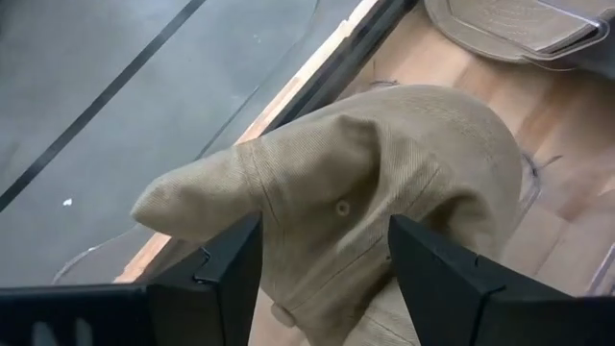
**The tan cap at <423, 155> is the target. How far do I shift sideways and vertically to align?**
3.3 centimeters to the right, 2.2 centimeters up.

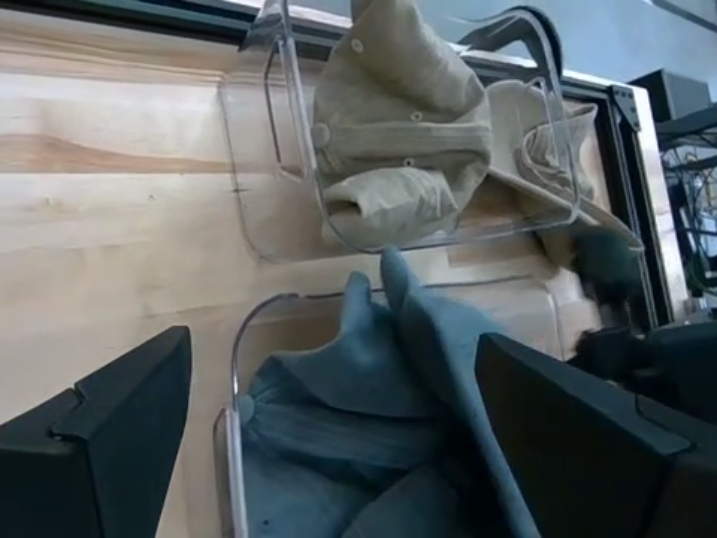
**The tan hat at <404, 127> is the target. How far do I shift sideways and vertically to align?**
5.2 centimeters to the right, 3.6 centimeters up.

